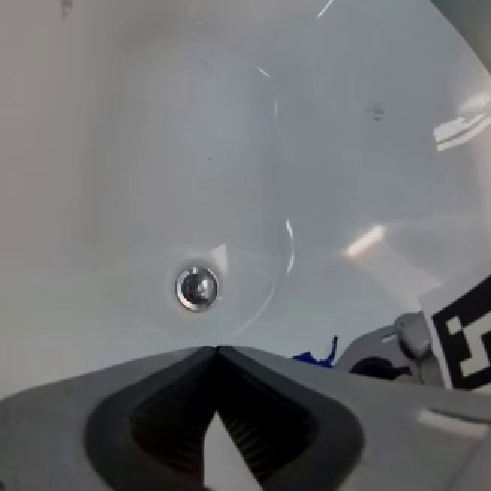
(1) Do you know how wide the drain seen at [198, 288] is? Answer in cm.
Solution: 6.6 cm
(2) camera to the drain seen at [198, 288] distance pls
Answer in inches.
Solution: 13.6 in
